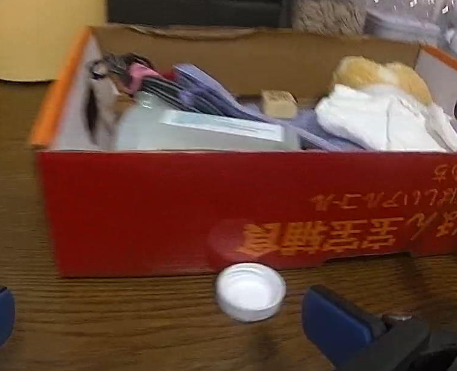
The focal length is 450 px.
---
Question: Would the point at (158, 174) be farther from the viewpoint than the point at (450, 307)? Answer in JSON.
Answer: {"estimate": false}

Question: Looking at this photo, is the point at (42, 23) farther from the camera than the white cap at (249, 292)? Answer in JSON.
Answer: {"estimate": true}

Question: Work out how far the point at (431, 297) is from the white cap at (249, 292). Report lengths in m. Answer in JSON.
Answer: {"estimate_m": 0.101}

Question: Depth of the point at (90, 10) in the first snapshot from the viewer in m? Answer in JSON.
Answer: {"estimate_m": 0.420}

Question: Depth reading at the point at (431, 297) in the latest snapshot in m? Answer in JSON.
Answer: {"estimate_m": 0.217}

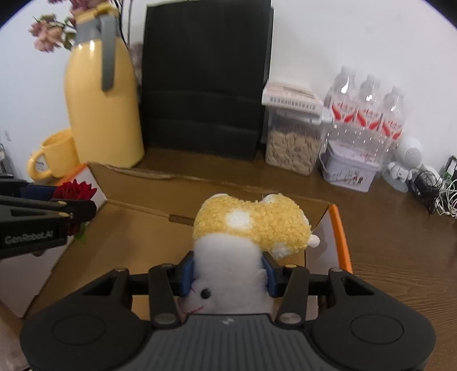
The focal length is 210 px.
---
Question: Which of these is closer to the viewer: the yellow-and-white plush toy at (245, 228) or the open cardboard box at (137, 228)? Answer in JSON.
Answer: {"estimate": "yellow-and-white plush toy"}

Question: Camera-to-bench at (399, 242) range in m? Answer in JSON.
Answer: {"estimate_m": 0.263}

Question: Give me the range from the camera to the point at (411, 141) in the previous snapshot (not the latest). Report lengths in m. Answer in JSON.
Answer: {"estimate_m": 0.256}

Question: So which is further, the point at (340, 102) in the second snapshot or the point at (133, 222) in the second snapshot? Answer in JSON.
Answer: {"estimate": "point at (340, 102) in the second snapshot"}

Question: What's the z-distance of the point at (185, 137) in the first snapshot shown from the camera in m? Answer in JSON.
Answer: {"estimate_m": 0.198}

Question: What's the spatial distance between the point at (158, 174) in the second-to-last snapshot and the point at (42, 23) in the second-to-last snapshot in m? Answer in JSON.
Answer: {"estimate_m": 0.304}

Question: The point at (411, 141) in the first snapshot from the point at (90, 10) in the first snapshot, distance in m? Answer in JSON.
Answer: {"estimate_m": 0.334}

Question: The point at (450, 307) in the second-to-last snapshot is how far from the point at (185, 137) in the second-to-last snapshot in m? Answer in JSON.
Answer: {"estimate_m": 0.162}

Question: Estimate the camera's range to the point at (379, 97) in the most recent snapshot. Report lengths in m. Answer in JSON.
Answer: {"estimate_m": 0.332}

